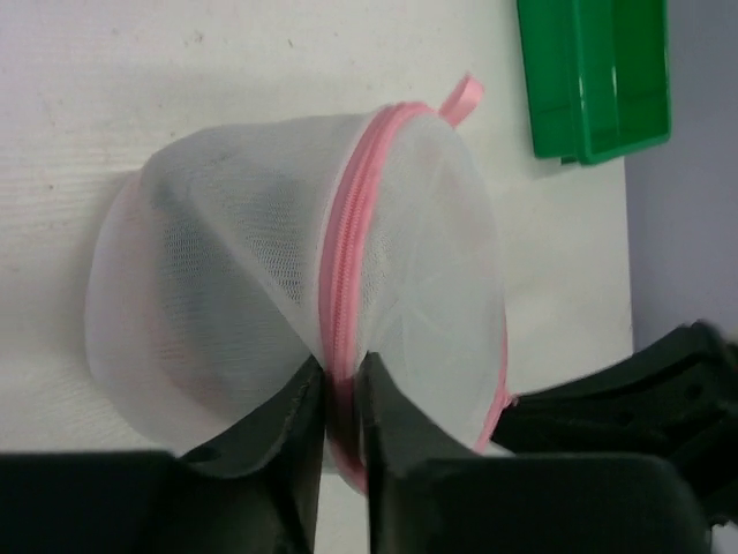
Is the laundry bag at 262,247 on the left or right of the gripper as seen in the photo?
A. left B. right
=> A. left
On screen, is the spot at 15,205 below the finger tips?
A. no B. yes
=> A. no
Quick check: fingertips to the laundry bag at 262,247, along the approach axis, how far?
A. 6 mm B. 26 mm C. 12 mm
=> B. 26 mm
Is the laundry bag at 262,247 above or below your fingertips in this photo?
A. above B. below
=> A. above
